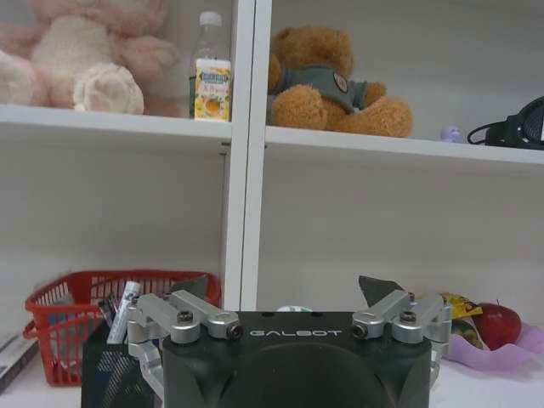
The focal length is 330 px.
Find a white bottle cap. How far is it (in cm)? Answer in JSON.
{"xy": [208, 17], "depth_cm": 47.7}
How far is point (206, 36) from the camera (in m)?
0.481
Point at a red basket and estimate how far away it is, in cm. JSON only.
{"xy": [61, 327], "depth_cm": 40.8}
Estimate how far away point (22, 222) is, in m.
0.556
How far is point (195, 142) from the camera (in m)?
0.420
